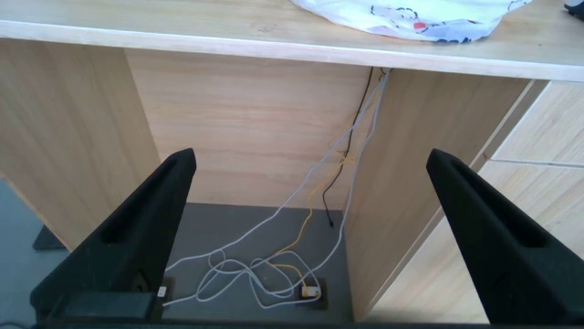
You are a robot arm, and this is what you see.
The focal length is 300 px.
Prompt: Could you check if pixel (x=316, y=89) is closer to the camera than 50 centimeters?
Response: Nope

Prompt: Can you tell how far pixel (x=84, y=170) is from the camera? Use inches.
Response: About 29.0 inches from the camera.

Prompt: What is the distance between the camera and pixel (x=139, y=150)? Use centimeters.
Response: Maybe 99.9 centimeters.

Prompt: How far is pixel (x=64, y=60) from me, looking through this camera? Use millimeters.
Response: Roughly 652 millimeters.

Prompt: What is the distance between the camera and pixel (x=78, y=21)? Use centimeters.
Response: It's 34.8 centimeters away.

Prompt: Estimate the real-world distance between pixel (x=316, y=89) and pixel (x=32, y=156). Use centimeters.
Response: Best guess: 71.2 centimeters.

